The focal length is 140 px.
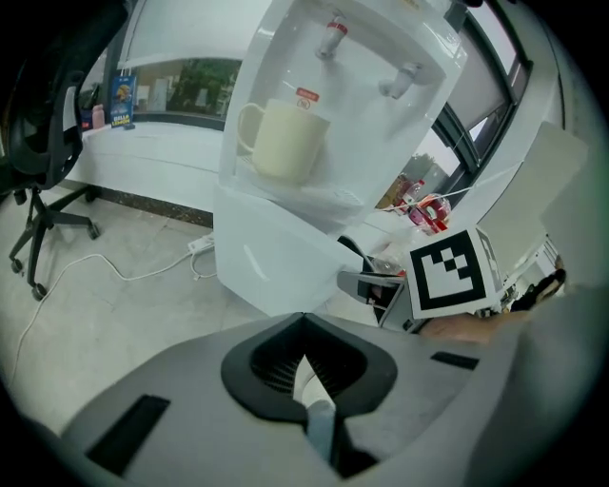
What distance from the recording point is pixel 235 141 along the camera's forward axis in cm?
17.6

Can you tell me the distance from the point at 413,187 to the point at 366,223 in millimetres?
345

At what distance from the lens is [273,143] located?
149 mm

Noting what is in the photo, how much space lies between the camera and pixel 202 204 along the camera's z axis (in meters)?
0.539

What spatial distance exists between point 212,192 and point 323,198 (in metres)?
0.506

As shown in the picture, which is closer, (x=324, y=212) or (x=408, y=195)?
(x=324, y=212)

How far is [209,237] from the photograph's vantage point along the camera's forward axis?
0.555m

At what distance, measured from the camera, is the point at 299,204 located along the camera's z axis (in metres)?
0.249

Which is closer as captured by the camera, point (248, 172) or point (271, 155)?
point (271, 155)

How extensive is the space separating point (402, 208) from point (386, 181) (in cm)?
59.5

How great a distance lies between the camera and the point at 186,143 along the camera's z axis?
0.359 m

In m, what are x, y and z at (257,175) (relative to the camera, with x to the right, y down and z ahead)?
(-0.069, -0.103, 0.199)

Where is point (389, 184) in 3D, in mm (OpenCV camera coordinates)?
(163, -113, 237)

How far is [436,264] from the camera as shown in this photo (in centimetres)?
9.1

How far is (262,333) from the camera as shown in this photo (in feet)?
0.245

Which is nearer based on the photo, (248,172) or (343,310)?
(248,172)

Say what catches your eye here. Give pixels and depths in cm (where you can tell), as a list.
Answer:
- water dispenser [333, 114]
- office chair [43, 143]
- cream mug [281, 141]: 14.6 cm
- cable [102, 257]

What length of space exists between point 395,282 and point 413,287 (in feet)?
0.078
